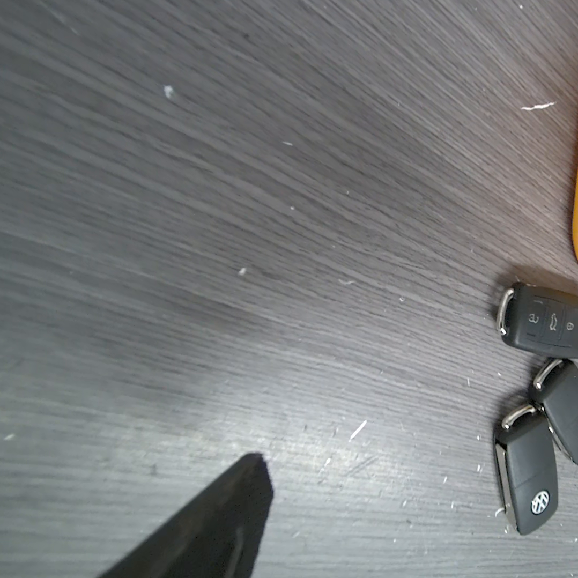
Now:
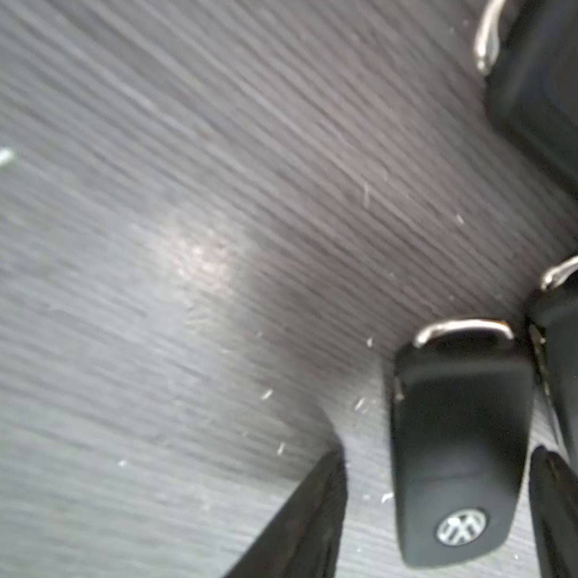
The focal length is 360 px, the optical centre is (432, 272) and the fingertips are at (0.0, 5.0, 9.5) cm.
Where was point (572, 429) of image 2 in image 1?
[564, 438]
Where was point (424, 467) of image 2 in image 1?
[518, 479]
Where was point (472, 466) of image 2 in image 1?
[535, 471]
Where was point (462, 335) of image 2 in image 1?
[518, 418]
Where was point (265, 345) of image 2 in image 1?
[442, 456]
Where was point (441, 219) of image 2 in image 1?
[493, 377]
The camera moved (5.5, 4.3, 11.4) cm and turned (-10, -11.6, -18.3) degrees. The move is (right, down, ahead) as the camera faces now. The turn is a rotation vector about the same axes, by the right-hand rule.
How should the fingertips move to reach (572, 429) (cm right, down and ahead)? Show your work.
In image 1: (564, 438)
Lens distortion: small, but non-square pixels can throw off triangulation
Depth by eye: about 8.5 cm
Right of the camera: about 3.3 cm
Down from the camera: about 3.5 cm
From the fingertips = (right, down, depth) - fingertips = (3.3, 3.5, 8.5) - (0.0, 5.0, 9.5) = (3.3, -1.5, -1.0) cm
Between the fingers? no
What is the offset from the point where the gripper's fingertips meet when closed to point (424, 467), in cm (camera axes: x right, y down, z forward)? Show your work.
In image 1: (518, 479)
Lens distortion: small
With the camera's turn undone = (518, 479) rotated by (10, 11.6, 18.3) degrees = (528, 437)
Shift in x = 528 - 424 = 104 px
Pixels from centre = 528 - 432 = 96 px
Depth = (focal length * move right - pixels from centre * move ahead) / shift = (360 * 5.5 - 96 * 11.4) / 104 = (1980 - 1094.4) / 104 = 885.6 / 104 = 8.5 cm
Right of the camera: about -0.2 cm
Down from the camera: about 4.4 cm
From the fingertips = (right, down, depth) - fingertips = (-0.2, 4.4, 8.5) - (0.0, 5.0, 9.5) = (-0.2, -0.6, -1.0) cm
Between the fingers? maybe
